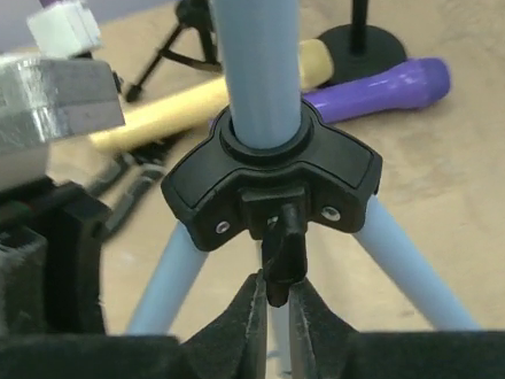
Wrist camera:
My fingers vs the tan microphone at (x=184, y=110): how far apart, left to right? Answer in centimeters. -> 8.8cm left.
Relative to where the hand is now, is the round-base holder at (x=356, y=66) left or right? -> Right.
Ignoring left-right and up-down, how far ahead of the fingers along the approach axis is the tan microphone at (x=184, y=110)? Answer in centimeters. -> 29.5cm.
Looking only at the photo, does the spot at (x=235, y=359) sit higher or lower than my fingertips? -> Lower.
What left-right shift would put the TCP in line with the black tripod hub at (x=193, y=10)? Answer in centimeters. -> 7.9cm left.
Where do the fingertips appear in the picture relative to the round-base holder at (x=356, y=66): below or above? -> Below.
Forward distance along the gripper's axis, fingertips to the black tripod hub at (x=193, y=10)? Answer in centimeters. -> 35.9cm.
